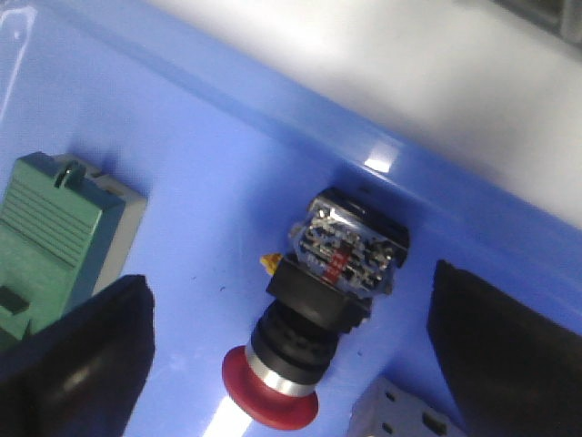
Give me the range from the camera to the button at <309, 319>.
It's 5.9 in away.
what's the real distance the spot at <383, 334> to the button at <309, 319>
It's about 1.6 in.
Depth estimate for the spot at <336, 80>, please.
About 6.6 in.
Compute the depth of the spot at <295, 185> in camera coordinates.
It's about 6.9 in away.
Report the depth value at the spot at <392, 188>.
5.5 in from the camera.
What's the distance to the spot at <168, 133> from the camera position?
It's about 7.4 in away.
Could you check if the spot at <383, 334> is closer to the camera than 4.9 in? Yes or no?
no
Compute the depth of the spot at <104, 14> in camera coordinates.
That's 6.2 in.
